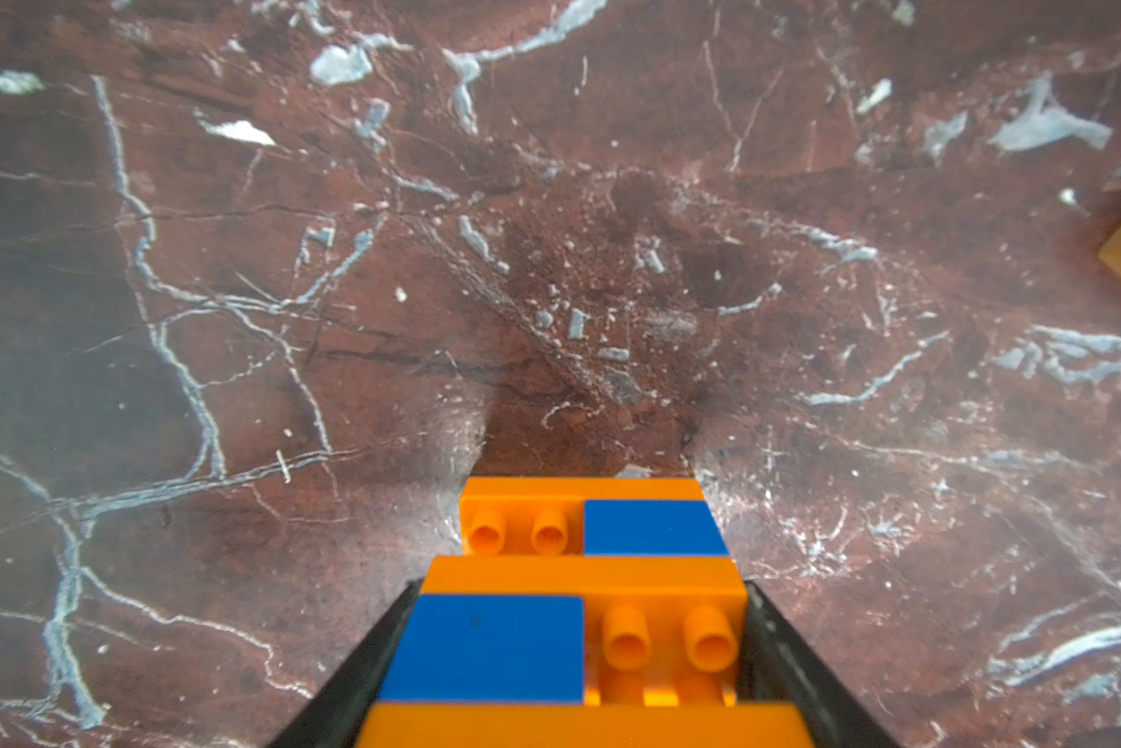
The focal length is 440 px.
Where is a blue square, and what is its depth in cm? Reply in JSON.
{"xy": [482, 646], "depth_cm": 7.5}
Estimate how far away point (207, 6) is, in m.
0.093
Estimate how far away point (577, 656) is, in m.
0.074
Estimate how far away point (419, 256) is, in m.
0.106
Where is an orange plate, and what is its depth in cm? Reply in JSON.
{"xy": [647, 722], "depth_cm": 6.3}
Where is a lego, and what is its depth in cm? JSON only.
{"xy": [629, 528], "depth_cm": 10.2}
